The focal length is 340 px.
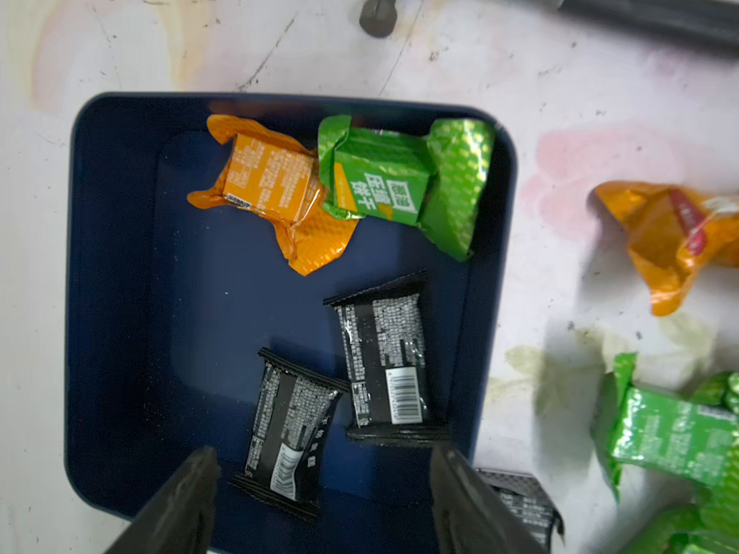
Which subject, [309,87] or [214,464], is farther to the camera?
[309,87]

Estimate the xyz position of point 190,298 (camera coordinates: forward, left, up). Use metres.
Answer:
(0.193, 0.111, -0.012)

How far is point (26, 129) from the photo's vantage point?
19.6 centimetres

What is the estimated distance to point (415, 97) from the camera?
17.7 centimetres

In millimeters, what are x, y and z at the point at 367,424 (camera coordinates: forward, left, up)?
(175, 2, -71)

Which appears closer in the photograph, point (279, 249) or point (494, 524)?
point (494, 524)

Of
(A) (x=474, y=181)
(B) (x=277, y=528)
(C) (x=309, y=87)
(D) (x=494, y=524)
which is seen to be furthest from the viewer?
(C) (x=309, y=87)

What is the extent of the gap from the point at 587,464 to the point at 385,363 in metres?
0.114

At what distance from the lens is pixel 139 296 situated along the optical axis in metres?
0.185

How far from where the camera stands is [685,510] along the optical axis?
0.176 meters

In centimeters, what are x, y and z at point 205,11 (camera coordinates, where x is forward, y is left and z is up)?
(18.1, 9.5, 14.3)

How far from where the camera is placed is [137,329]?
0.615ft

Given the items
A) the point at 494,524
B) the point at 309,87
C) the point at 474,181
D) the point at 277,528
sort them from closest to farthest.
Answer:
the point at 494,524 < the point at 474,181 < the point at 277,528 < the point at 309,87

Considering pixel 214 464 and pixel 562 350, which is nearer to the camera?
pixel 214 464

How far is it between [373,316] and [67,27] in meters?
0.255

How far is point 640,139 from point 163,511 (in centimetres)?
22.3

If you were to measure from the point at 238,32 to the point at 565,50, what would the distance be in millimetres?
167

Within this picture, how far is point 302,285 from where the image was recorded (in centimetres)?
18.7

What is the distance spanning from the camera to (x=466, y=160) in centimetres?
12.9

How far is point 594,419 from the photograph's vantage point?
0.596ft

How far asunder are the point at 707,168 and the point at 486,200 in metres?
0.107

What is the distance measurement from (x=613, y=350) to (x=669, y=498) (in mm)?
72

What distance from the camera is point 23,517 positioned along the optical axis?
0.729ft
